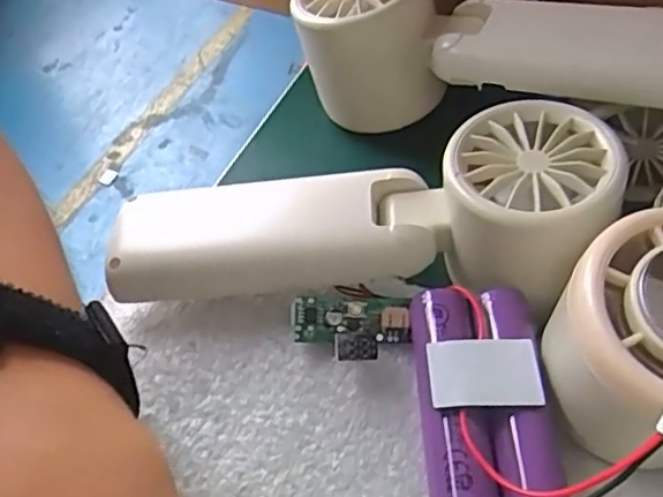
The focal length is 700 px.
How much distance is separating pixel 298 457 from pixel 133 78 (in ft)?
4.583

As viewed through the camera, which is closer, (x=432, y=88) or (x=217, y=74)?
(x=432, y=88)

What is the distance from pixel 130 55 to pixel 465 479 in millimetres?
1545

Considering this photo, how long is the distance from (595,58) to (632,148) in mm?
39

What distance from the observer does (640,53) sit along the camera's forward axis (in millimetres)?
226

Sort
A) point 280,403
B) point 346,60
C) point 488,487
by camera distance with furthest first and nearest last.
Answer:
point 346,60 → point 280,403 → point 488,487

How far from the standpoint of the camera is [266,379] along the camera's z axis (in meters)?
0.217

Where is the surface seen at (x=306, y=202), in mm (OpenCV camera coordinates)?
(-8, -16, 236)

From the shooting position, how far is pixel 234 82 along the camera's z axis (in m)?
1.399

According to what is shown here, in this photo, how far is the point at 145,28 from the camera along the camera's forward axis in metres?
1.639

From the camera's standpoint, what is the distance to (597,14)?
0.799 feet

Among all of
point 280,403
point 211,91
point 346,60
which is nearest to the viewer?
point 280,403

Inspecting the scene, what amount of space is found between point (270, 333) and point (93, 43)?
4.947 ft

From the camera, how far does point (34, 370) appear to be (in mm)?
163

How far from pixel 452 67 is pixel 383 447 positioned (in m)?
0.135

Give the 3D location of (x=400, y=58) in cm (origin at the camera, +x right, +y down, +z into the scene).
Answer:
(2.6, -7.3, 26.2)

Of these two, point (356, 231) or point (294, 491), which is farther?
point (356, 231)

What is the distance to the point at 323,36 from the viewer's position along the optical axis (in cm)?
25.8

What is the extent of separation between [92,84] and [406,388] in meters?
1.451

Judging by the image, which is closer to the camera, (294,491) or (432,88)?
(294,491)

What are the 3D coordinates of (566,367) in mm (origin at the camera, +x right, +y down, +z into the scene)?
(62, 31, 181)

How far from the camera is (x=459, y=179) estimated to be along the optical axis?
207 mm

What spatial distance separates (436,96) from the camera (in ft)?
0.908
